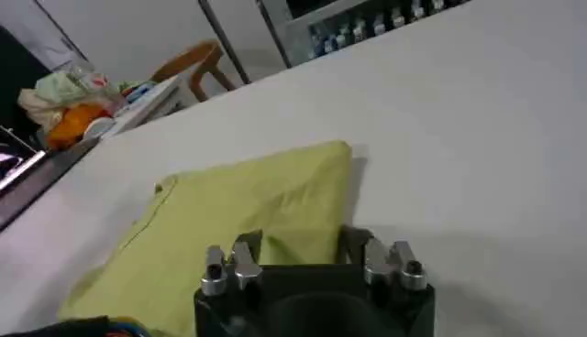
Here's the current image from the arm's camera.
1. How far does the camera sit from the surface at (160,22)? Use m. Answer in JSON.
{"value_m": 2.000}
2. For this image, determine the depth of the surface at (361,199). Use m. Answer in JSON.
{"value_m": 0.252}
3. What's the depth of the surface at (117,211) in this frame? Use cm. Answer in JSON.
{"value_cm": 45.7}
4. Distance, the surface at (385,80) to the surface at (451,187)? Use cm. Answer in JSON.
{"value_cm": 20.7}
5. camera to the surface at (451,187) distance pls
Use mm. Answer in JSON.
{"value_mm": 220}
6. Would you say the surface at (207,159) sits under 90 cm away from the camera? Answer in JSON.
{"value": true}
